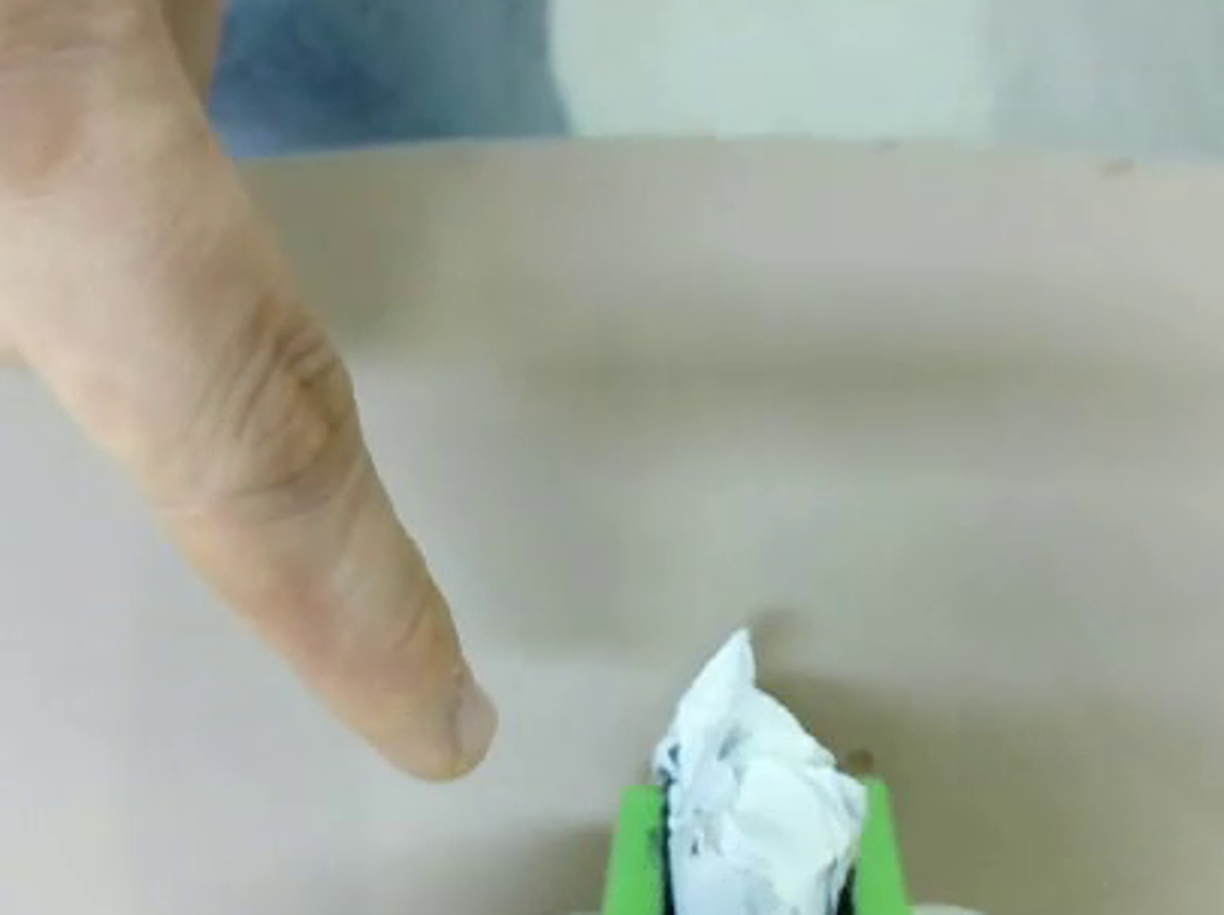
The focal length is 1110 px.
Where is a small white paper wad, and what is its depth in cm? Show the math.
Pixel: (751, 780)
Edge pixels: (670, 866), (856, 847)
Apparent size = sqrt((856 - 670)^2 + (866 - 847)^2) = 187 px
Real size: about 2.2 cm
Distance from the camera = focal length * real size / apparent size = 1110 * 2.2 / 187 = 13.1 cm
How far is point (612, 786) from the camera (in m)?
0.163
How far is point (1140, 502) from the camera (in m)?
0.156
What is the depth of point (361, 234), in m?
0.165
